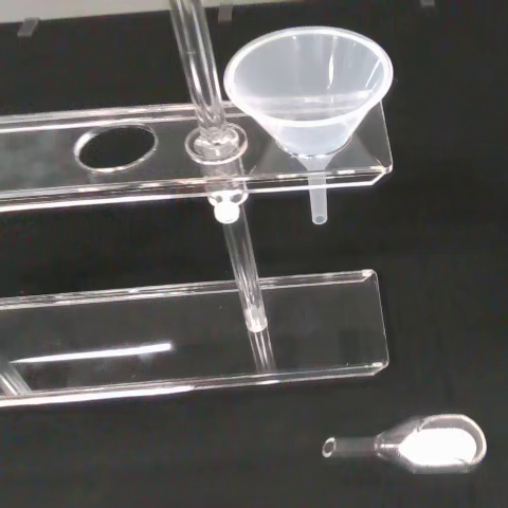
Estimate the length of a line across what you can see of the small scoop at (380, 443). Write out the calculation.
Real size ≈ 10.9 cm
Edge pixels: (323, 443), (486, 443)
Size in pixels = 486 - 323 = 163 px
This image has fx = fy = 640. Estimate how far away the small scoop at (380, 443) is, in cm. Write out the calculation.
Distance = focal length × real size / size in pixels = 640 × 10.9 / 163 = 42.8 cm
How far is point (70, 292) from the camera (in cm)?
54.3
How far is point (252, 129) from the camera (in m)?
0.374
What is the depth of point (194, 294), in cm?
53.5
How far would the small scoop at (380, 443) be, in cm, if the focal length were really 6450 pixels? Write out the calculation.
Distance = focal length × real size / size in pixels = 6450 × 10.9 / 163 = 431.3 cm
